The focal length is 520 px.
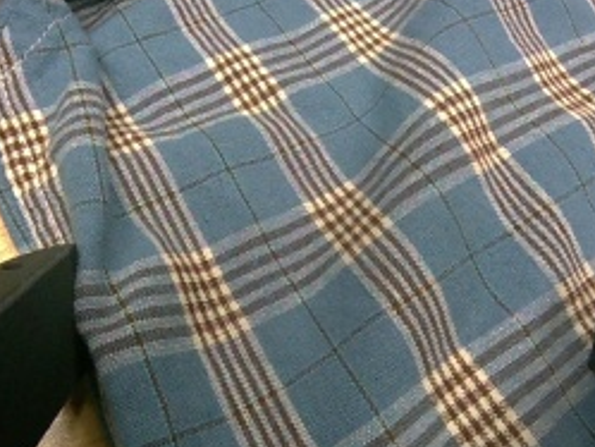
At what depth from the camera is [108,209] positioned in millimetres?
104

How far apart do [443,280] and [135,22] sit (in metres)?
0.10

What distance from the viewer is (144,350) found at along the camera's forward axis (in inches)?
3.58

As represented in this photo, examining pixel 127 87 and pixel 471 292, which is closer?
pixel 471 292

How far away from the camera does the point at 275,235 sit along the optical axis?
103 millimetres

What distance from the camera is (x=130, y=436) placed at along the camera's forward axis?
3.31 inches

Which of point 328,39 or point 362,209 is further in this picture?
point 328,39

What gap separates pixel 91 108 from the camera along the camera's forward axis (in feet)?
0.38

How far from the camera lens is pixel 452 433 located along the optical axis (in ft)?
0.28

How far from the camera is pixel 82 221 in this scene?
10.0 centimetres

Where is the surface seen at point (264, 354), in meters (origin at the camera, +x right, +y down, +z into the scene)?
(-0.006, 0.023, 0.091)

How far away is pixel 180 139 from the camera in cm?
11.3

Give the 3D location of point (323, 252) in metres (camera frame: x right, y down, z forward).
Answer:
(0.005, 0.006, 0.101)

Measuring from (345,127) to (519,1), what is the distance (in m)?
0.06

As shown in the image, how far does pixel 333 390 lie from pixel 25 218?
70 millimetres

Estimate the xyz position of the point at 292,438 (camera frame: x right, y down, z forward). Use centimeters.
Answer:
(-0.1, 3.6, 8.5)

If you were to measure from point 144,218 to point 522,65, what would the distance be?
9.4cm

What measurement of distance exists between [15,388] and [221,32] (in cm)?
9.6

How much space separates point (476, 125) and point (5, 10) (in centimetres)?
11.0

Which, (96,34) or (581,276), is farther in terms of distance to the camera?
(96,34)

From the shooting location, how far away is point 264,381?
89 millimetres
